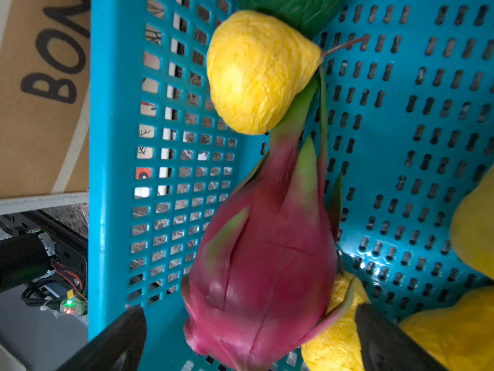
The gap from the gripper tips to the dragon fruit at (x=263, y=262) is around 2 cm.
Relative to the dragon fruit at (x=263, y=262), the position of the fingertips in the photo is lower.
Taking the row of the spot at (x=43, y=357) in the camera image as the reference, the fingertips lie above it.
